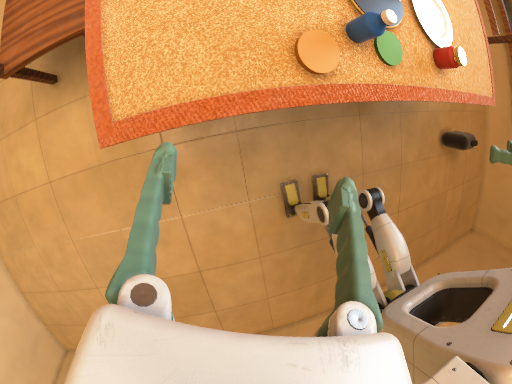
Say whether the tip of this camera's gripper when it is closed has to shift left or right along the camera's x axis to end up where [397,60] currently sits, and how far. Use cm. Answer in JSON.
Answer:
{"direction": "right", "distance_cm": 36.7}

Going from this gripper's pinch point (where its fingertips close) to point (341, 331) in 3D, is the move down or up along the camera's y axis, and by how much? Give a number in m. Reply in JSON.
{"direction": "down", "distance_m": 0.060}

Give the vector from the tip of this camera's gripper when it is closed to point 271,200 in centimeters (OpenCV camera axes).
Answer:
(9.1, 6.2, 116.6)

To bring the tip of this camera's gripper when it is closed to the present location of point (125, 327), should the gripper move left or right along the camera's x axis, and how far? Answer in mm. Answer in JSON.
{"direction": "left", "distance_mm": 33}

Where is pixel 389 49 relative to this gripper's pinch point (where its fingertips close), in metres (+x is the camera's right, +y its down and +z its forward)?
(0.338, -0.349, 0.254)

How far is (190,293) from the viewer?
1419mm

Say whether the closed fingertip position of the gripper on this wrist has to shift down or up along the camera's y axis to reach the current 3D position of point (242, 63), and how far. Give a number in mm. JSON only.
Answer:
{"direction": "up", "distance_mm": 237}

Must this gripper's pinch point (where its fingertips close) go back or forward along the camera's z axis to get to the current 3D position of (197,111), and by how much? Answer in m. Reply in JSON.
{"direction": "forward", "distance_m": 0.224}

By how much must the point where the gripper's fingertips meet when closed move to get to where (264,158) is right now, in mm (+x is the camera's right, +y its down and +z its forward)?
(47, -174, 1082)

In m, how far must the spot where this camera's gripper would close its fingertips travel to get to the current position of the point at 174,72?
0.328

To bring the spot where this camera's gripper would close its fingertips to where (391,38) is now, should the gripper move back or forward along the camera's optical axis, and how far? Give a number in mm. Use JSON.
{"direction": "forward", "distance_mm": 246}

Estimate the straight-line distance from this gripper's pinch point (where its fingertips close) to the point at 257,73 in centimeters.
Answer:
31.8

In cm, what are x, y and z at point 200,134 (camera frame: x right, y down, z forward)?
(-29.0, -30.1, 114.5)

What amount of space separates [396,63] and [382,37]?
7.7 centimetres

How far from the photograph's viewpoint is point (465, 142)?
1273 millimetres

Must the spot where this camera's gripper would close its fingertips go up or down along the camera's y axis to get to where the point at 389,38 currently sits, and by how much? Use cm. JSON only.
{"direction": "up", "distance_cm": 38.1}

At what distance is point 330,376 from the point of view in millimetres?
43

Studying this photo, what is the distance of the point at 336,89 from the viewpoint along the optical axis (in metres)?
0.443

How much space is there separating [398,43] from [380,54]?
3.53 inches
